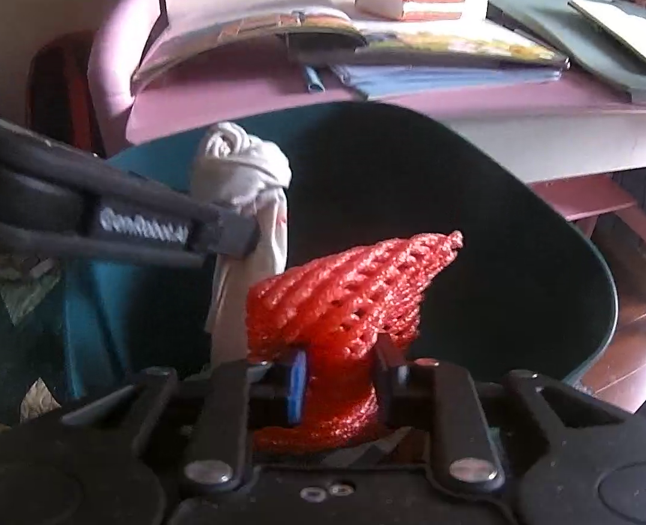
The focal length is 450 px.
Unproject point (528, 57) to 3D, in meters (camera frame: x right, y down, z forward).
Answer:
(0.182, -0.181, 0.337)

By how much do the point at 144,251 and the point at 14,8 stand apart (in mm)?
830

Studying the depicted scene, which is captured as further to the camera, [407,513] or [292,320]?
[292,320]

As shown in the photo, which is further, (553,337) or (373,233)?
(373,233)

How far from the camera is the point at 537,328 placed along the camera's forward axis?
0.712 ft

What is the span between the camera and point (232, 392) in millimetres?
81

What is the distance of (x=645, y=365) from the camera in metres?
0.94

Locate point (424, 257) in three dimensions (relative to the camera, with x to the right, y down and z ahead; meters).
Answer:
(0.034, -0.001, 0.148)

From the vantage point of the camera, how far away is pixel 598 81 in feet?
1.15

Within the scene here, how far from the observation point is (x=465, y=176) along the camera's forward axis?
0.25 metres

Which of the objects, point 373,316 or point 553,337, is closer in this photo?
point 373,316

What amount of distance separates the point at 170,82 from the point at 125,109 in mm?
45

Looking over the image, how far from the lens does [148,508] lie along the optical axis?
0.05 metres

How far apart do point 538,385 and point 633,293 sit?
137.3cm

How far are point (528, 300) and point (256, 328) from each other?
0.538ft

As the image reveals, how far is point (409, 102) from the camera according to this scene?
30.1cm

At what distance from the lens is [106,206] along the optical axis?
0.354 feet
